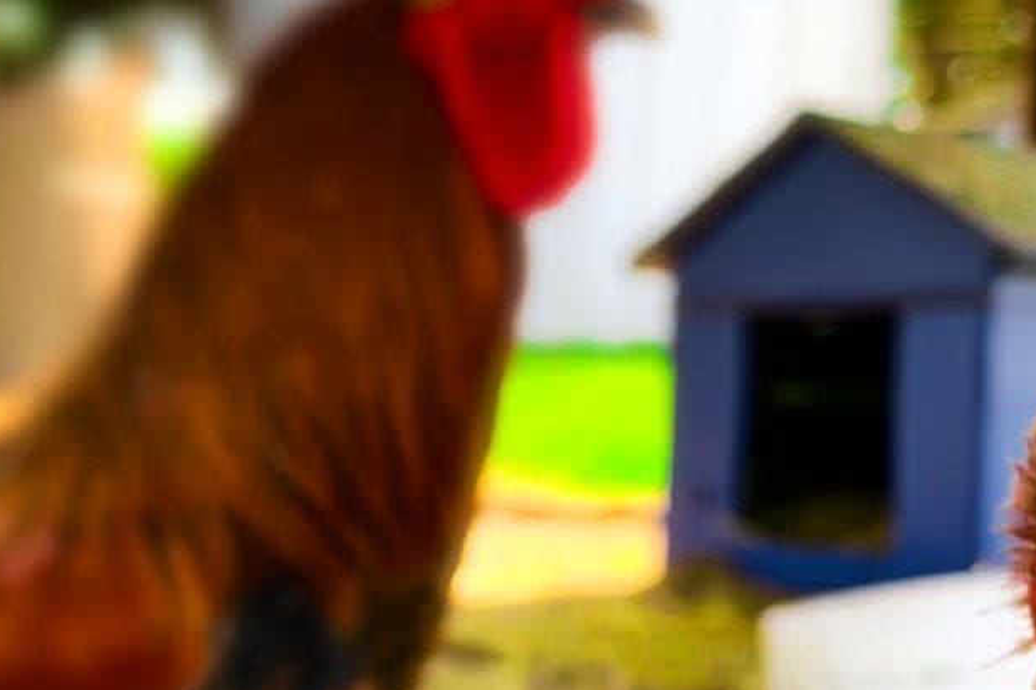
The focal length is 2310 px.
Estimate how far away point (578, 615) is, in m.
3.93
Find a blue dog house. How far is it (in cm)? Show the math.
Pixel: (868, 348)
Endpoints: (741, 569), (986, 146)
Size in the image = √((986 - 741)² + (569 - 146)²) = 489 px
Real size ≈ 75.0 cm
Depth = focal length · real size / size in the image = 2310 · 75.0 / 489 = 354.3 cm
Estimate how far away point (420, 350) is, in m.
4.28
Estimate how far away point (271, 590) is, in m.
4.12
